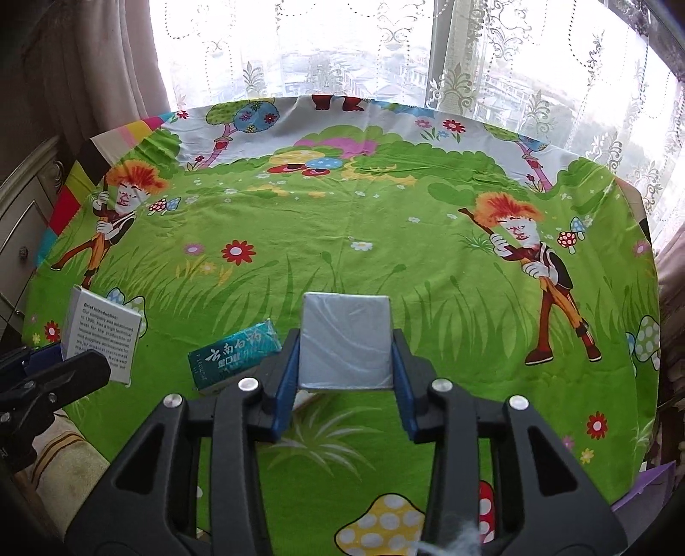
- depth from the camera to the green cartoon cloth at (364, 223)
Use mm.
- ~283 mm
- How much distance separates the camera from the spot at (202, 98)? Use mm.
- ~475 mm
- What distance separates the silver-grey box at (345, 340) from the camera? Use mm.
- ~106 mm
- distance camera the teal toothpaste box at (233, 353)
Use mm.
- ~156 mm
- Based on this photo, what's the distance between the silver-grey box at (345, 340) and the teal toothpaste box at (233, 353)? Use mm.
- ~93 mm
